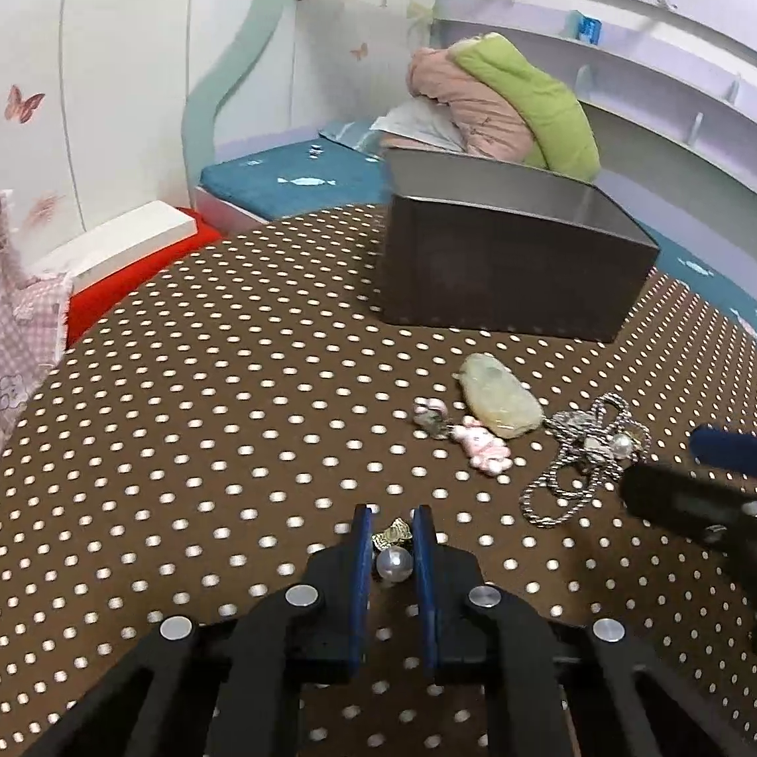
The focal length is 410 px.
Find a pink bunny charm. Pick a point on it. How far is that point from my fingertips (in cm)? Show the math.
Where the fingertips would meet: at (390, 521), depth ≈ 13.1 cm
Pink bunny charm: at (488, 453), depth ≈ 15.3 cm
Forward = object depth - fingertip depth = 15.3 - 13.1 = 2.2 cm
Right of the fingertips ≈ 3.7 cm
Down from the fingertips ≈ -2.0 cm
Straight-line distance = √(forward² + right² + down²) = √(2.2² + 3.7² + (-2.0)²) = 4.7 cm
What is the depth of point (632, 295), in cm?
19.0
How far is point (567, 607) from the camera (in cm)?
12.0
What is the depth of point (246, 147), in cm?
113.6
